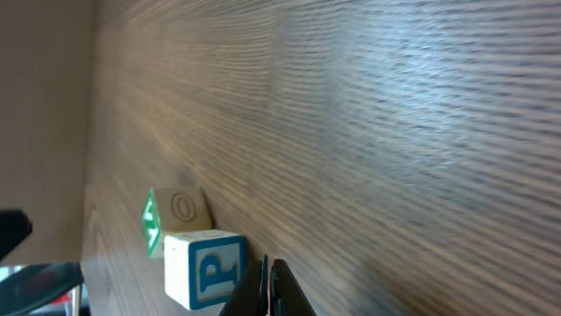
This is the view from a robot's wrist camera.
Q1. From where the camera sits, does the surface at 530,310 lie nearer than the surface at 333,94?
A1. Yep.

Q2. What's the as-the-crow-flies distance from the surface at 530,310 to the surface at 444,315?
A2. Just about 1.9 centimeters.

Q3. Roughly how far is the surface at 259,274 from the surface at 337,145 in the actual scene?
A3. My estimate is 5.0 centimeters.

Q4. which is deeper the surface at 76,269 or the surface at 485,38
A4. The farther one is the surface at 76,269.

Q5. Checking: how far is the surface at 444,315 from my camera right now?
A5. Looks like 8.0 centimeters.

